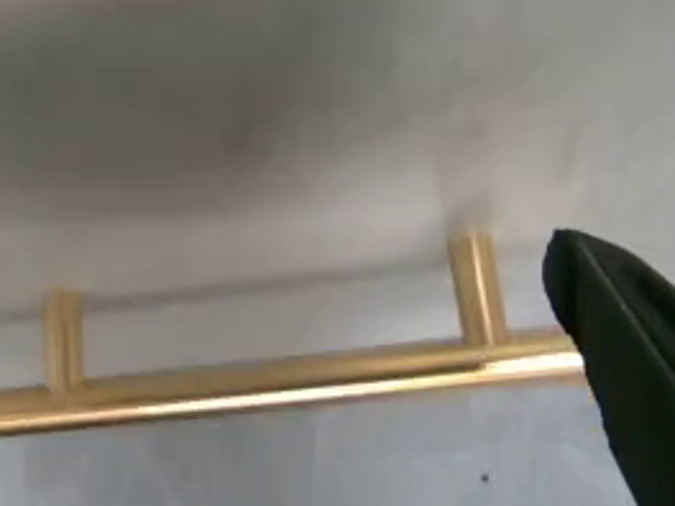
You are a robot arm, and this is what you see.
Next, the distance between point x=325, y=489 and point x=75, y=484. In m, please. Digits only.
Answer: 0.201
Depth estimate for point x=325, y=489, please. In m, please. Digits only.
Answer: 0.625
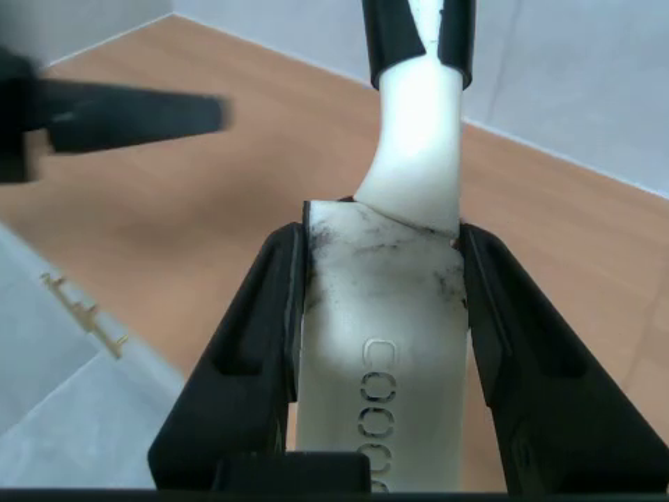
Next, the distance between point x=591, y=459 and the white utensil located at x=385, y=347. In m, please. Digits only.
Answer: 0.058
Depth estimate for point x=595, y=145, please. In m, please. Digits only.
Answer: 0.670
